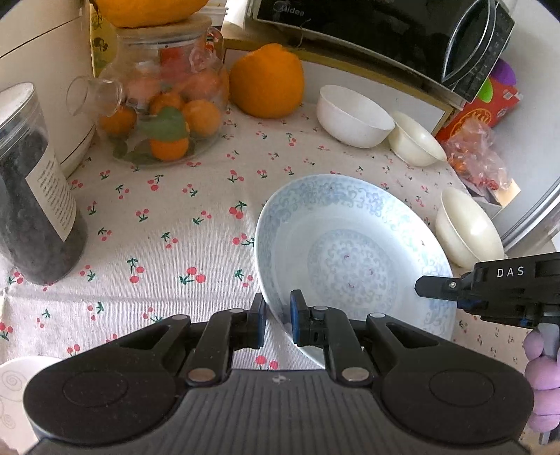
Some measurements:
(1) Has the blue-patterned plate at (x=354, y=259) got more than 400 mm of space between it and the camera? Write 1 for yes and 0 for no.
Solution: 0
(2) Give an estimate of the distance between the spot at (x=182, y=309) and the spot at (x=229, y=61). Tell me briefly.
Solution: Somewhere around 339 mm.
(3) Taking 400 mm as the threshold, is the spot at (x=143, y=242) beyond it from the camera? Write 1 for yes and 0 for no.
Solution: 0
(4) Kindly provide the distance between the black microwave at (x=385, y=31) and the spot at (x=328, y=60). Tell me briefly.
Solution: Approximately 104 mm.
